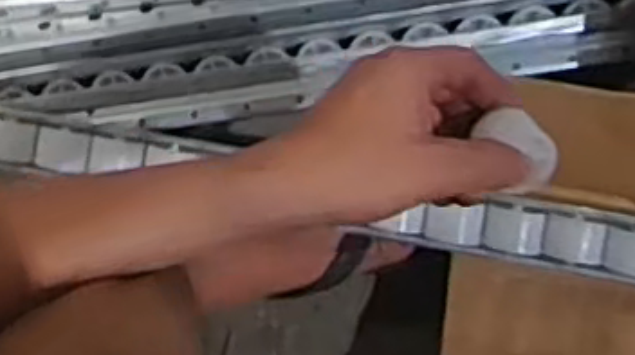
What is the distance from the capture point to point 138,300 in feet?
1.369

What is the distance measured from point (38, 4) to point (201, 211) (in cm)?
31.7

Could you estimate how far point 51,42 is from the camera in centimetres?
70.1

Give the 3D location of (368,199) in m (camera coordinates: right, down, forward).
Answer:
(0.022, 0.009, 0.474)

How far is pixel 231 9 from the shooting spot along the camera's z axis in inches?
27.57

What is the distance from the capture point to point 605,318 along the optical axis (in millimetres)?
719

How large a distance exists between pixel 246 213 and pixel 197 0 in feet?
0.909

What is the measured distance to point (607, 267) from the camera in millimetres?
678

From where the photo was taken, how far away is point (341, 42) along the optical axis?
0.721 meters

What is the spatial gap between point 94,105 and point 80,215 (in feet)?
0.982

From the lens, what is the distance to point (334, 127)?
0.473 m

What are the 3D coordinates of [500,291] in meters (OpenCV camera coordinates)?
(0.120, 0.075, 0.728)

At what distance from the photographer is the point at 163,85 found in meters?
0.719

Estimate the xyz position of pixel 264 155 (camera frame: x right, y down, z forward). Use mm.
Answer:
(-24, -10, 468)

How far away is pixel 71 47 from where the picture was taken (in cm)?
70.4
